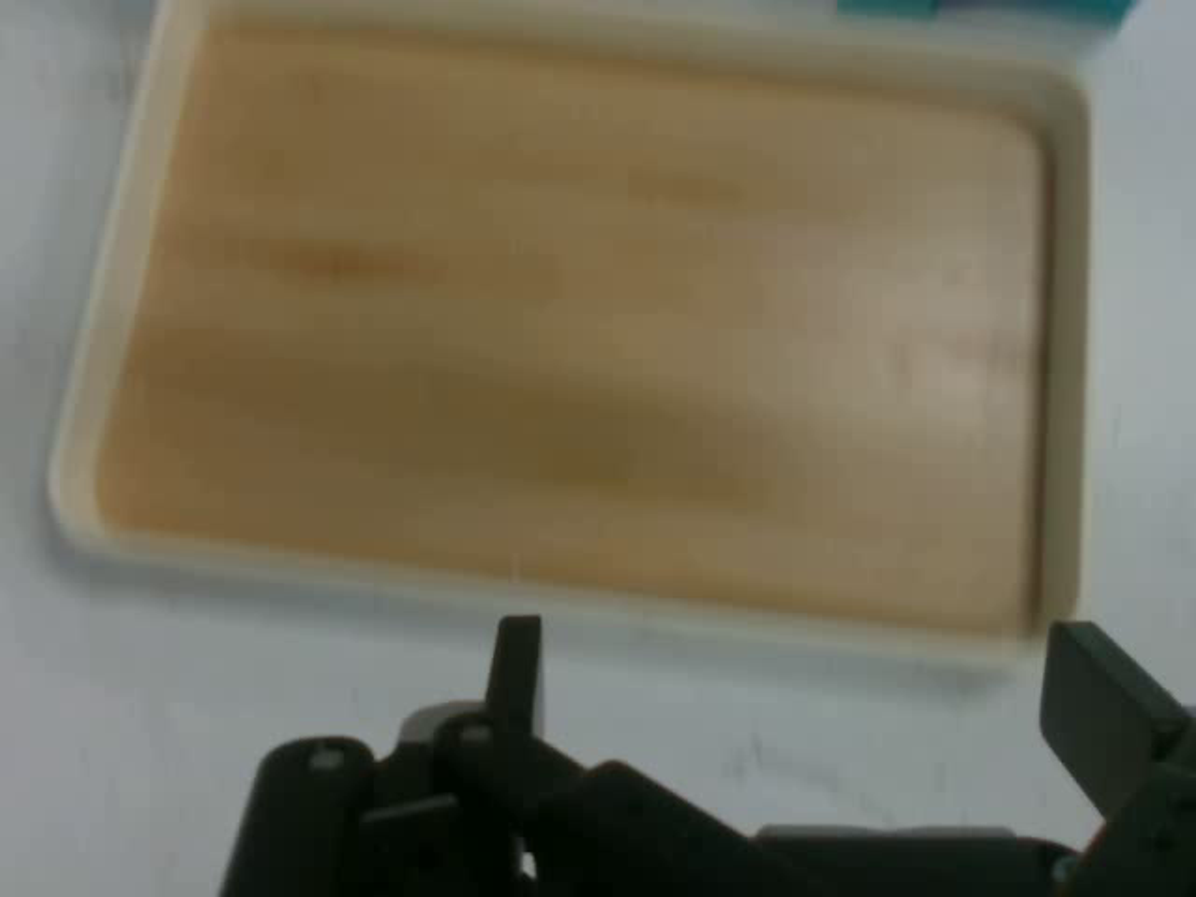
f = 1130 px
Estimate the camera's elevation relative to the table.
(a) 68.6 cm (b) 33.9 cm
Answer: (b)
